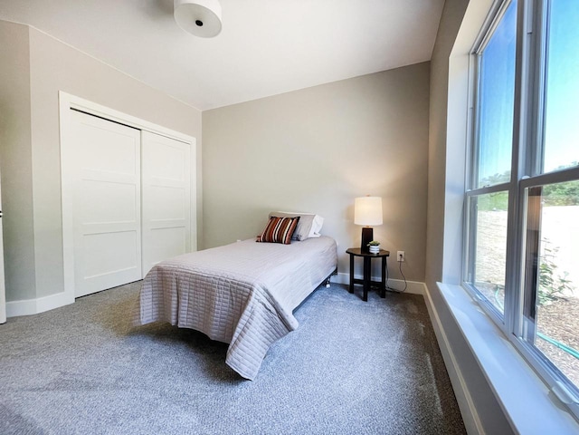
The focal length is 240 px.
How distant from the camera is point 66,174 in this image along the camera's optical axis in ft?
7.63

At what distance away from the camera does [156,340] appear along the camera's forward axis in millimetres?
1731

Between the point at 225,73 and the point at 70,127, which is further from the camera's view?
the point at 225,73

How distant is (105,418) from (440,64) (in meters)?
3.19

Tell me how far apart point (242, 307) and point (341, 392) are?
2.23 ft

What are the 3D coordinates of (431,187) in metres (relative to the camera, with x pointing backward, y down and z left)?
(-2.35, -0.29, -1.39)

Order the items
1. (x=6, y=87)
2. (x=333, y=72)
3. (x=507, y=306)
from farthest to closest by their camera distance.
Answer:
(x=333, y=72), (x=6, y=87), (x=507, y=306)

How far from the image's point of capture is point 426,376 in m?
1.35

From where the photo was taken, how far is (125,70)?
273 centimetres

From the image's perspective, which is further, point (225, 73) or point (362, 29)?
point (225, 73)

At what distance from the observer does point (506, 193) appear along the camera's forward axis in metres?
1.15

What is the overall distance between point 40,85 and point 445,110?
3.38 meters

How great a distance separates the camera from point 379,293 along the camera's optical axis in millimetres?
2682

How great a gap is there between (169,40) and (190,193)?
1991 millimetres

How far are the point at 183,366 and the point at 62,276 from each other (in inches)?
70.7

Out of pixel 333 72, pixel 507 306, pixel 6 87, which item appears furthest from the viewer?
pixel 333 72

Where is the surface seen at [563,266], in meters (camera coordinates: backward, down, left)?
(-0.76, 0.15, -0.86)

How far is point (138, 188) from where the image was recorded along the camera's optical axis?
9.93ft

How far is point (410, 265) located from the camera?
2758mm

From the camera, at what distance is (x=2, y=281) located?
1948mm

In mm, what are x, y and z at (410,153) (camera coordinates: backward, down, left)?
(-2709, -714, -1353)

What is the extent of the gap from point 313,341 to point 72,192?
2.66 meters

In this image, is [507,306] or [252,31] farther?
[252,31]
